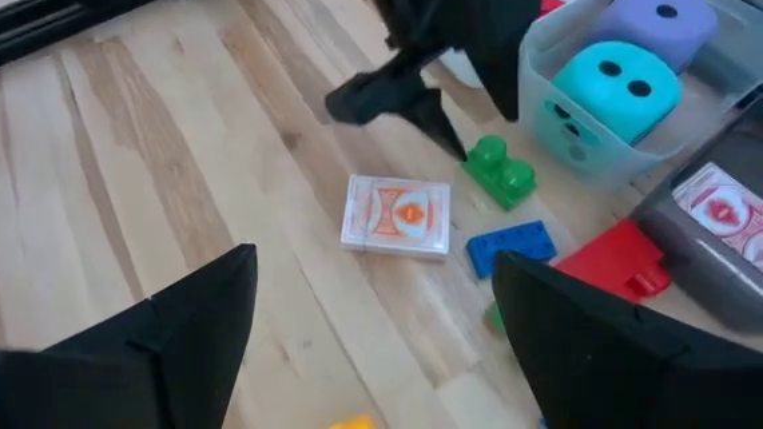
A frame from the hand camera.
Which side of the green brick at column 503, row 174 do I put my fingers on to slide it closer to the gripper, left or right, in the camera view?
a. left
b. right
b
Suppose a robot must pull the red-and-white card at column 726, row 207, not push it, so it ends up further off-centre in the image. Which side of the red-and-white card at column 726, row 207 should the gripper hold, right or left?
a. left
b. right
b
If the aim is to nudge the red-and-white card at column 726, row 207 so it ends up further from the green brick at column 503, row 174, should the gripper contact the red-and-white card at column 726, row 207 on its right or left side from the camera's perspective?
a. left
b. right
a
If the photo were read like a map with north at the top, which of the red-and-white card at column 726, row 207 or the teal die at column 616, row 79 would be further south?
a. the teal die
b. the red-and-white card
b
